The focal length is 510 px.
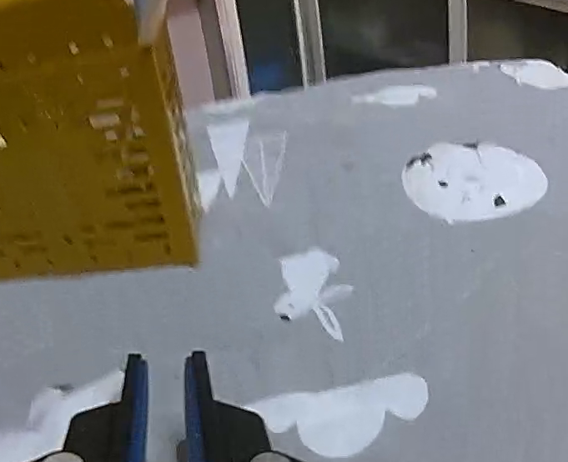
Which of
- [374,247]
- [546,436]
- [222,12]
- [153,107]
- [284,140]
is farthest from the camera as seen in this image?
[222,12]

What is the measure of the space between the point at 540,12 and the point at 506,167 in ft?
3.146

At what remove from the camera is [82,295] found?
10.95 inches

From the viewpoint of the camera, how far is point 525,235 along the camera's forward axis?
29.4 cm

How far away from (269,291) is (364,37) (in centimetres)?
135.4

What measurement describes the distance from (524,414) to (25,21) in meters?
0.344

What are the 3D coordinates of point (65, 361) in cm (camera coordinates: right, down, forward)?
(-10.8, 6.7, 23.8)

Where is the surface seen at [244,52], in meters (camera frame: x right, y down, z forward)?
(-0.100, -0.521, 1.448)

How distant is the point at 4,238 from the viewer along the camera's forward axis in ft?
0.901

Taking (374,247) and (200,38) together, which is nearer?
(374,247)

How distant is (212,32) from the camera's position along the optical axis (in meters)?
1.360

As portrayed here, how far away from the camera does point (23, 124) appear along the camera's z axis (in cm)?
23.6

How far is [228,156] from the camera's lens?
38.5 cm

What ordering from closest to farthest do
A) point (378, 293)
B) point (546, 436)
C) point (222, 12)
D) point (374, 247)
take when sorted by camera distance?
point (546, 436) → point (378, 293) → point (374, 247) → point (222, 12)

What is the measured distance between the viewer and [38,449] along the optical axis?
0.195 m

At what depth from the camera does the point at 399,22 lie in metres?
1.333

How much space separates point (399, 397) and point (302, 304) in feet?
0.239

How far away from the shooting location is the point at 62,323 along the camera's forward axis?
261 millimetres

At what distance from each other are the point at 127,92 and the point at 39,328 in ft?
0.452

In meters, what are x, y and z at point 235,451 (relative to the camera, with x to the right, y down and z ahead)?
(-0.007, 0.040, 0.088)

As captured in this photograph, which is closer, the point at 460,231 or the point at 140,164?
the point at 140,164

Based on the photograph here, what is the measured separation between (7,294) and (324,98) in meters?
0.308

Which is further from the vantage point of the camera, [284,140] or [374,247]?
[284,140]
